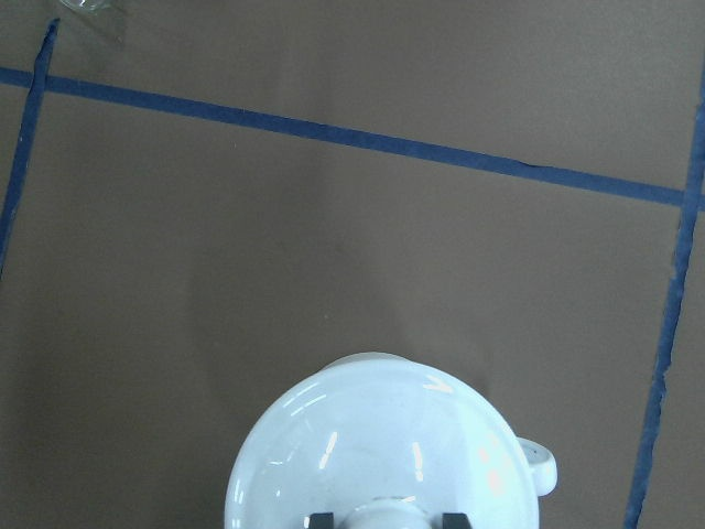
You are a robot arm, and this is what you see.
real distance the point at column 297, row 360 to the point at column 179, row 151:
6 inches
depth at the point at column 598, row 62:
12 inches
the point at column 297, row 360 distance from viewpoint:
12 inches
